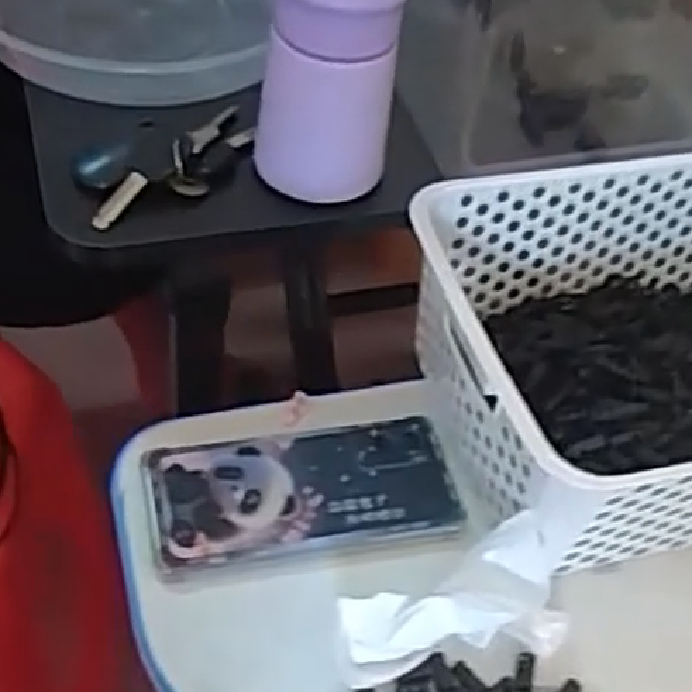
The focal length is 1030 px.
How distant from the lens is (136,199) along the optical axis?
1.855ft

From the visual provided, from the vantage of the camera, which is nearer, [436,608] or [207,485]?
[436,608]

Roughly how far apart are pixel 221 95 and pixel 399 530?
0.962ft

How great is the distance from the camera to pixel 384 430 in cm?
59.4

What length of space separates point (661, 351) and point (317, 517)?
0.222m

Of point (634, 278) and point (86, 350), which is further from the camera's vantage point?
point (86, 350)

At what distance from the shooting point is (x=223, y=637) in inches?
20.44

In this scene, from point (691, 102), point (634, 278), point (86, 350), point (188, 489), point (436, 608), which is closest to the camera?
point (436, 608)

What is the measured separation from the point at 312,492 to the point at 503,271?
0.189 m

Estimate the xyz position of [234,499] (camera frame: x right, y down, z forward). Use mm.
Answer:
(-60, 82, 553)

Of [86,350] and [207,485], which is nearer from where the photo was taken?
[207,485]

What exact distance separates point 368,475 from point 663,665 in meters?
0.176

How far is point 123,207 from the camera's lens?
0.562m

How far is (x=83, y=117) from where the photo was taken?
0.630 meters

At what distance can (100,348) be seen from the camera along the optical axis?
4.536 ft

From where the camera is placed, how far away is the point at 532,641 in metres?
0.514

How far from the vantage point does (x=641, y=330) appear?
622 mm

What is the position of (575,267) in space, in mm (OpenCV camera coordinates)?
(144, -50, 657)

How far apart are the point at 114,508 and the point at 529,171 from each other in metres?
0.303

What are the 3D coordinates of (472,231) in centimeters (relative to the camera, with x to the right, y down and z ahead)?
(7.4, -6.7, 61.1)

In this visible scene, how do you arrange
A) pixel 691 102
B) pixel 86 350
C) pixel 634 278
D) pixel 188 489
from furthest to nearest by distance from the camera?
pixel 86 350
pixel 691 102
pixel 634 278
pixel 188 489

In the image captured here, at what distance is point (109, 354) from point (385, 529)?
2.971 ft

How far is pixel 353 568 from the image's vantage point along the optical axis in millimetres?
542
